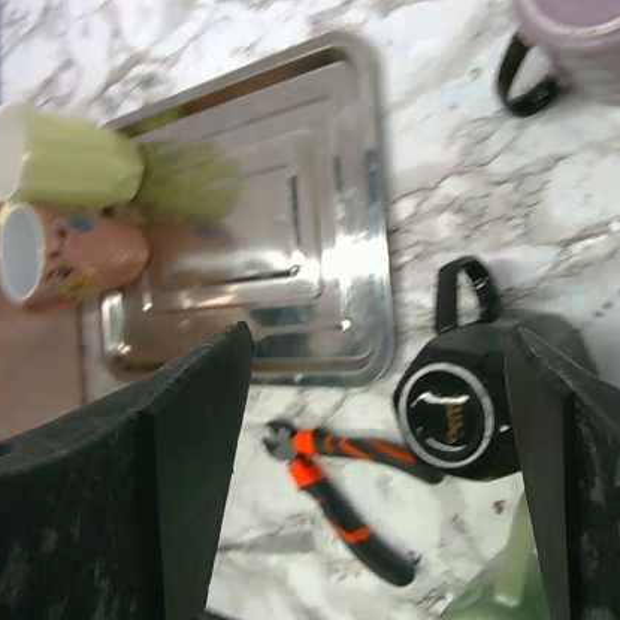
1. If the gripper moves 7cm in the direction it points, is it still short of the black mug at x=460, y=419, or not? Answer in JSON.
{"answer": false}
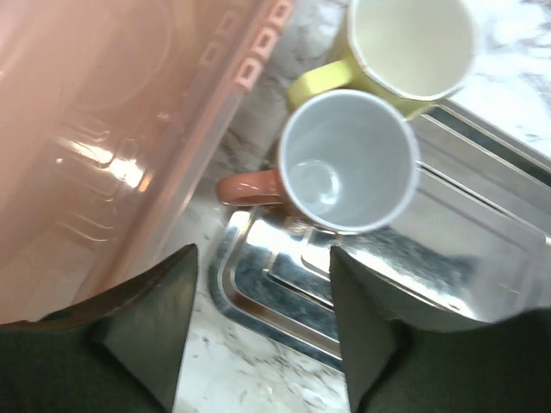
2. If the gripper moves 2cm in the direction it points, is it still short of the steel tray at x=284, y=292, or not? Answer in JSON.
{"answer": true}
